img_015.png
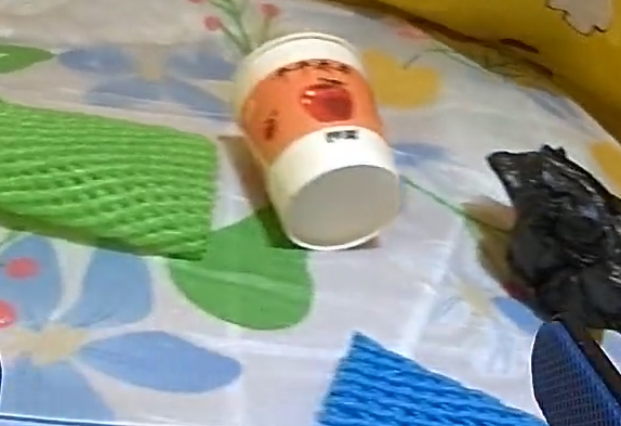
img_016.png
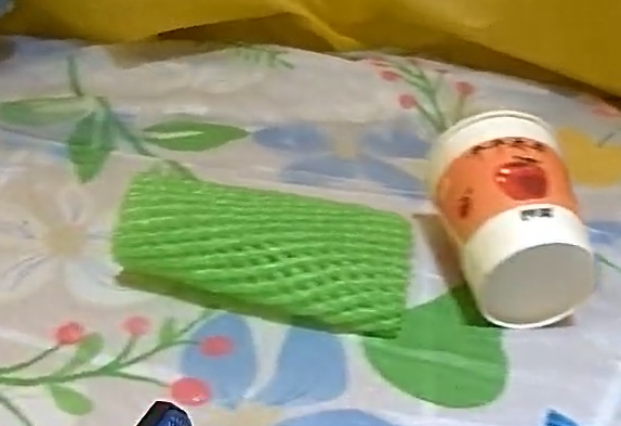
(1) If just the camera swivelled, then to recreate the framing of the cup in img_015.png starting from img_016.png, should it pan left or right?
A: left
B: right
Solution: B: right
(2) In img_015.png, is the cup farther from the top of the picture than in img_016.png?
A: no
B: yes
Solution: A: no
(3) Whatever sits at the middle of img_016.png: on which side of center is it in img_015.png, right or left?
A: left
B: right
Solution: A: left
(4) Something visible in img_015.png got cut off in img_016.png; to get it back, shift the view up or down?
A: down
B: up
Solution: A: down
